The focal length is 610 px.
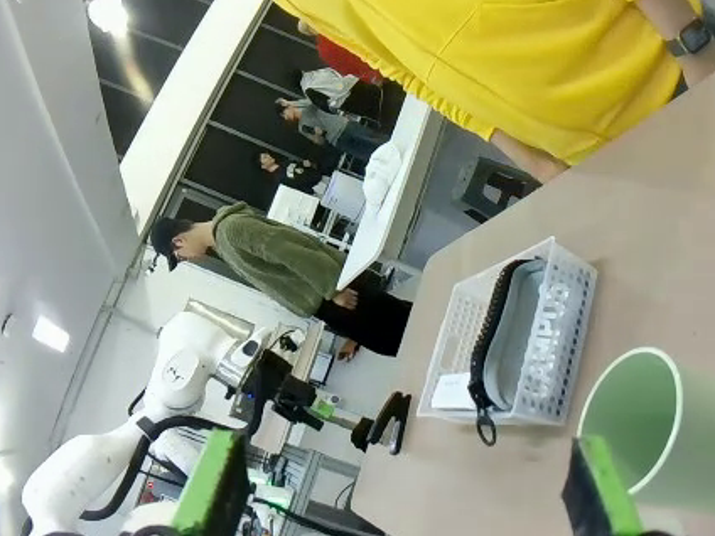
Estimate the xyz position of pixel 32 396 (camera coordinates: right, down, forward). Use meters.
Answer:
(-2.443, 0.974, 4.090)

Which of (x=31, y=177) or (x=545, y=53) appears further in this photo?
(x=31, y=177)

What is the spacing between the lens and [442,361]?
895mm

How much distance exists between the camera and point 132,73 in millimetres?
5174

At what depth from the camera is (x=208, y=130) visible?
5.885 meters

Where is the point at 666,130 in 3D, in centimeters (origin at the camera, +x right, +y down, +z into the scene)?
(36.1, -16.0, 63.8)

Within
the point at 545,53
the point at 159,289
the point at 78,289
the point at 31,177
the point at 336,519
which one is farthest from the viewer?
the point at 159,289

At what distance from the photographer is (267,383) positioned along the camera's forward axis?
3.497 ft

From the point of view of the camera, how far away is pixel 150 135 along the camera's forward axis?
5566 millimetres

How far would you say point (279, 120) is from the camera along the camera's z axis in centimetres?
598.4

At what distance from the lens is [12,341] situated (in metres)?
3.408

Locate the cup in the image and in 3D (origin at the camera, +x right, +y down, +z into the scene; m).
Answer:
(690, 442), at (0.165, 0.088, 0.265)

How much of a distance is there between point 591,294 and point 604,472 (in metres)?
0.596

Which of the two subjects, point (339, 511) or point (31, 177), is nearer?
point (339, 511)

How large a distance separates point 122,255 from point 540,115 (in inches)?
200.10

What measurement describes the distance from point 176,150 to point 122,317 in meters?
1.662

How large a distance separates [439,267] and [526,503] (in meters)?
0.706

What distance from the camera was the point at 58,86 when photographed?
286.1 centimetres
